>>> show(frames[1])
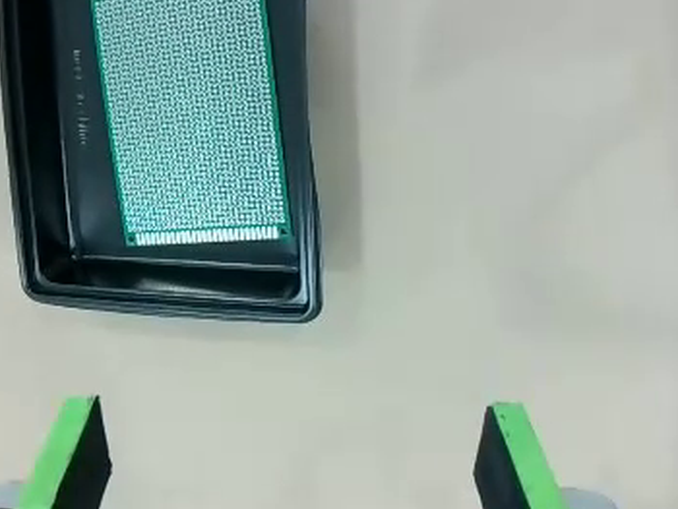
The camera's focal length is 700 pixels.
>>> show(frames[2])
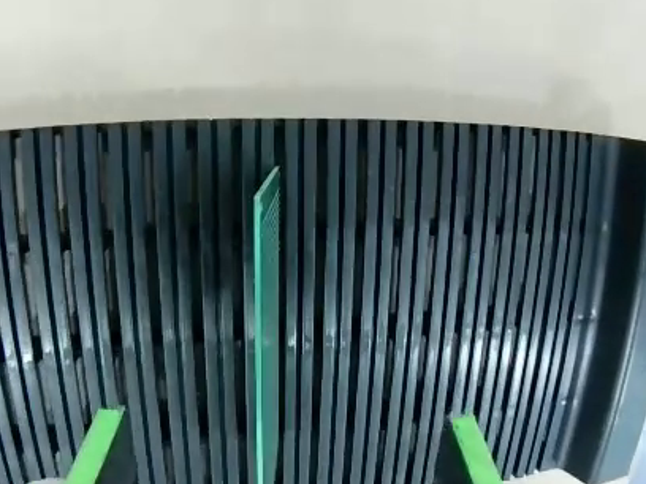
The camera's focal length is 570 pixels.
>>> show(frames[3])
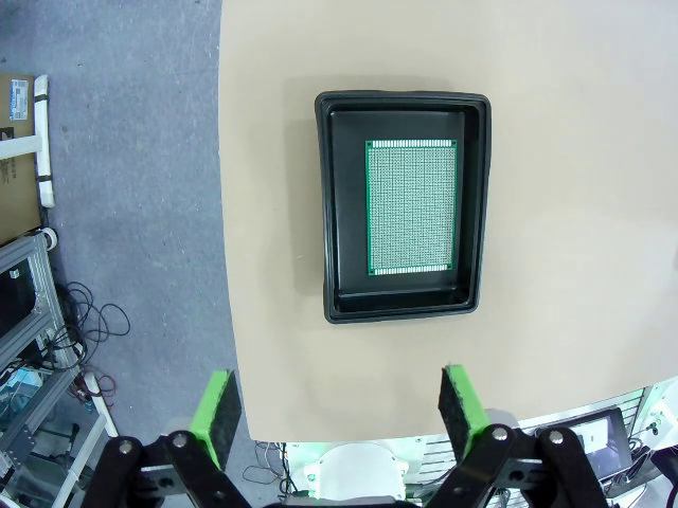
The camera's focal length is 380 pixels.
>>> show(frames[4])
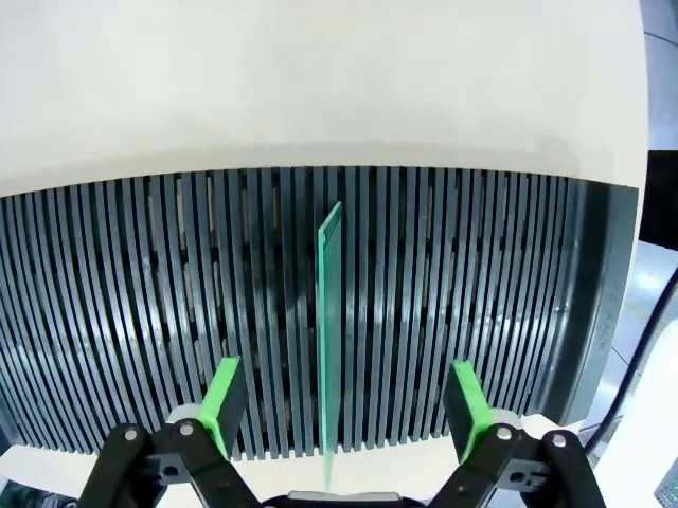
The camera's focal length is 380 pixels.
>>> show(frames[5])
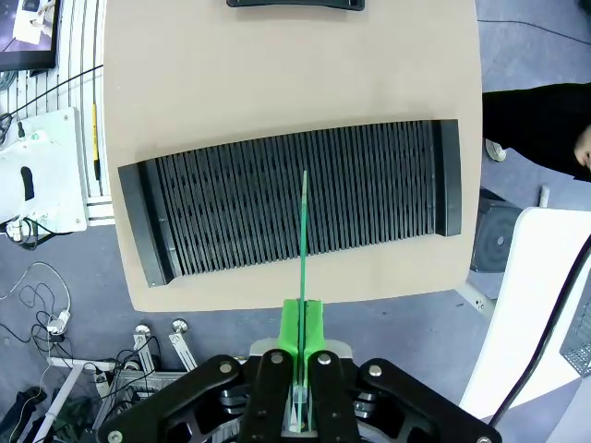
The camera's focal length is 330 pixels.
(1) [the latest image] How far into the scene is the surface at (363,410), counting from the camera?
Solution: It's roughly 98 millimeters from the lens.
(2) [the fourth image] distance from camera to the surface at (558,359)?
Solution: The camera is 239 millimeters from the surface at (558,359).
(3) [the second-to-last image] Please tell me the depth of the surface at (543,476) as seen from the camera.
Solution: It's 83 millimeters away.
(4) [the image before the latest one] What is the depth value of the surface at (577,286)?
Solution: The depth is 220 millimeters.
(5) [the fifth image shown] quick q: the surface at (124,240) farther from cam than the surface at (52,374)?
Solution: no
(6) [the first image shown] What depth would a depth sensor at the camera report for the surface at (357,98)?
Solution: The camera is 278 millimeters from the surface at (357,98).
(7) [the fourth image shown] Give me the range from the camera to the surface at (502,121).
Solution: It's roughly 208 millimeters from the lens.
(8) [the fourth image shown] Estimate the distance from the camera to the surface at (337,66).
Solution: 184 millimeters.
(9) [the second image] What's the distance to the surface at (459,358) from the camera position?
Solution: It's 245 millimeters away.
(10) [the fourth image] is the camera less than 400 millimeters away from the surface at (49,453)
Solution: yes
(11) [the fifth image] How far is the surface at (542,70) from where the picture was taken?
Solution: About 1304 millimeters from the camera.
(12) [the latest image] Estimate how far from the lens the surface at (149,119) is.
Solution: Approximately 423 millimeters.
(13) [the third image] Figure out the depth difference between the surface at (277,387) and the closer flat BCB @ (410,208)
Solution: My estimate is 61 millimeters.
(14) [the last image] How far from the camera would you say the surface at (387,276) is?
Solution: It's roughly 537 millimeters from the lens.
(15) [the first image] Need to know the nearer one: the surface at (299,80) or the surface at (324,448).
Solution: The surface at (299,80) is closer to the camera.
